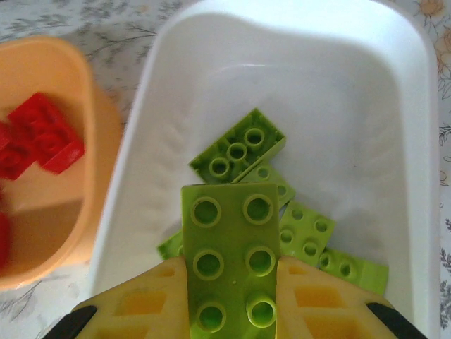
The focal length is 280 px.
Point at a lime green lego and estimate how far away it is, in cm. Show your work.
Position in the image: (230, 219)
Opposite edges: (186, 263), (277, 260)
Size in pixels = √((277 - 186)² + (263 - 260)²) = 91 px
True size ≈ 2.9 cm
Distance from the camera = focal length · true size / size in pixels = 280 · 2.9 / 91 = 8.9 cm
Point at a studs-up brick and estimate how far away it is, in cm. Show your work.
Position in the image: (38, 121)
Opposite edges: (23, 102), (70, 165)
Size in pixels = √((70 - 23)² + (165 - 102)²) = 79 px
True size ≈ 6.5 cm
Distance from the camera = focal length · true size / size in pixels = 280 · 6.5 / 79 = 23.0 cm
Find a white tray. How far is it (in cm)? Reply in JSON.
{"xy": [340, 72], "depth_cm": 21.1}
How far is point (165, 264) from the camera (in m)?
0.086
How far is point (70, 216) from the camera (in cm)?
21.7
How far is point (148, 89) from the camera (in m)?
0.168
